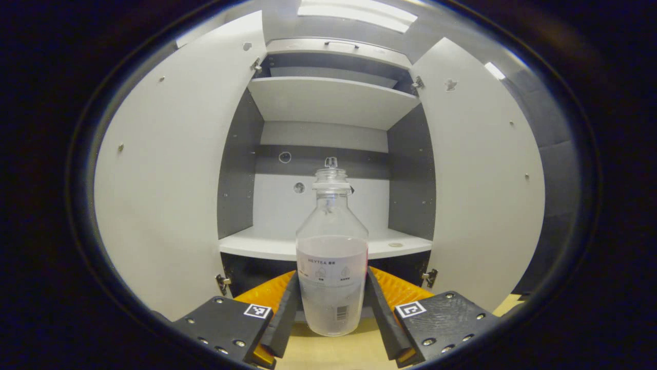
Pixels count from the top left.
Q: Now determine: point (287, 214) or the white cabinet at (404, 244), which is farther from the camera?
A: point (287, 214)
Q: The white cabinet at (404, 244) from point (287, 214), distance in mm? Digits only.
A: 371
Q: Find the distance between point (417, 194) and the camera. I need it in mm. Digits only.
A: 419
Q: How much distance separates the camera from point (252, 206) in mm? Digits only.
A: 508
Q: Does point (200, 203) lie beyond 98 mm of the camera? Reply YES or NO.
A: YES.
Q: 100 mm: is point (458, 194) farther than that from the camera? Reply YES or NO.
A: YES.
Q: For this image, determine the depth of point (330, 137). I need it in mm. Digits only.
A: 574
Q: Depth to point (380, 207), please. I need it in mm. Digits only.
A: 576
